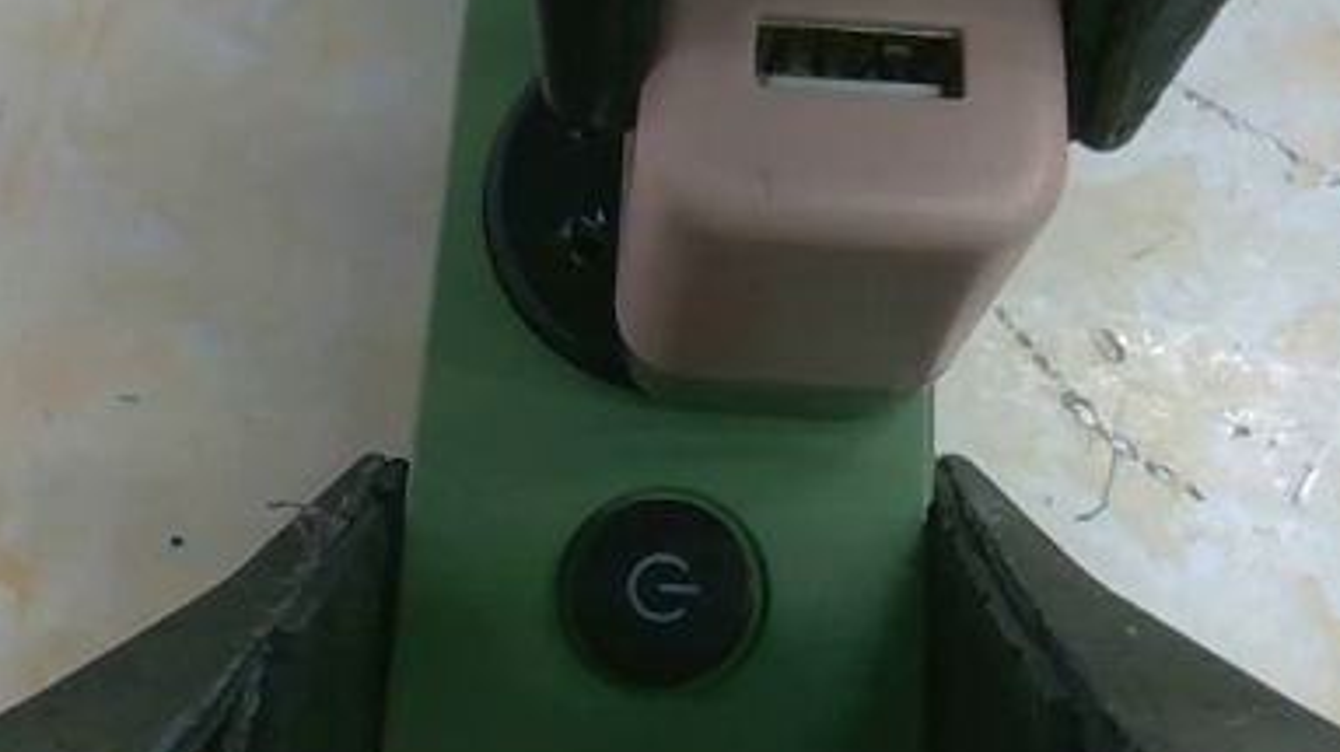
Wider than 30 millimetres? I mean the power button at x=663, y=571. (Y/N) N.
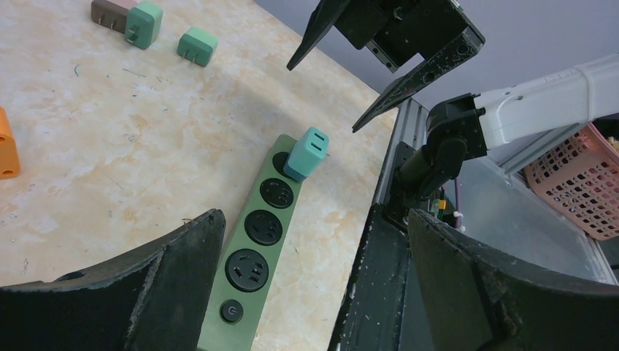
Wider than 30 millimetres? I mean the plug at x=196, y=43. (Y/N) Y.
